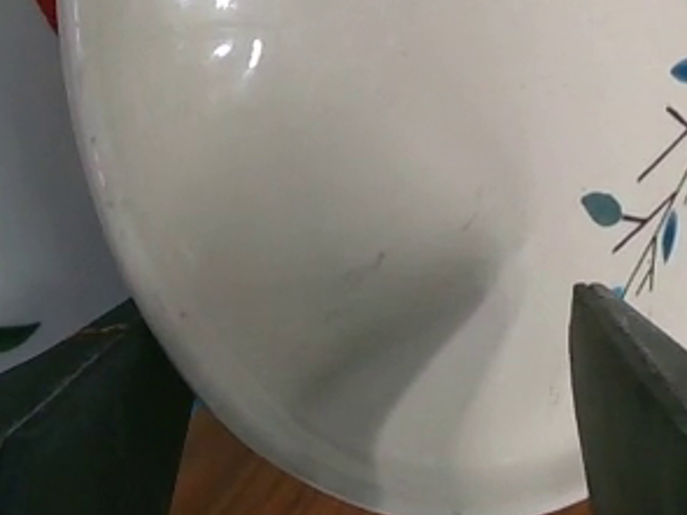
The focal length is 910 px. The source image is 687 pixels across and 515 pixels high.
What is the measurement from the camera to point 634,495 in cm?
10.7

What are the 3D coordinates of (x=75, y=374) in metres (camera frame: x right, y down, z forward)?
(-0.029, 0.012, 0.104)

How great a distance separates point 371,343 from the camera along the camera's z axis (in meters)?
0.159

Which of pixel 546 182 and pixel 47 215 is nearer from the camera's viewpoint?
pixel 47 215

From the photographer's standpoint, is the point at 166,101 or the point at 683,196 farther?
the point at 683,196

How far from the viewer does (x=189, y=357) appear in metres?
0.130

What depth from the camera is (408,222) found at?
0.531 feet

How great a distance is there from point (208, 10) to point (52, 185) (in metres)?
0.044

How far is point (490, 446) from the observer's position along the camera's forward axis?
17.8 centimetres

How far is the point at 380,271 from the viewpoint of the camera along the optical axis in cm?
15.9

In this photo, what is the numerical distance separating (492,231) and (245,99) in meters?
0.061

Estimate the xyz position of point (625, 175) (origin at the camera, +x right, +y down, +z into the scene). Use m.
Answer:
(0.060, -0.017, 0.189)

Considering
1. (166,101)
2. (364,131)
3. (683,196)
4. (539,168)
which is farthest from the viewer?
(683,196)

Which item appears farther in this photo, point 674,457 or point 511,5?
point 511,5

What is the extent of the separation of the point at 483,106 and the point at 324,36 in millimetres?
38

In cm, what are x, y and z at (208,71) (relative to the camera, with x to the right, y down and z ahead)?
(-1.9, -2.7, 12.9)

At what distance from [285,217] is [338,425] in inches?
1.42

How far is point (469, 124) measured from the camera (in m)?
0.165

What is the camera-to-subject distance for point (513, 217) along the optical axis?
0.177 m

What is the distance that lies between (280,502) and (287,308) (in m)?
0.075

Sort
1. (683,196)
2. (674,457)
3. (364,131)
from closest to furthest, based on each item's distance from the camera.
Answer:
(674,457) < (364,131) < (683,196)

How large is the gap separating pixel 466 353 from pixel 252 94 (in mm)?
68

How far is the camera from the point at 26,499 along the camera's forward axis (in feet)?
0.285
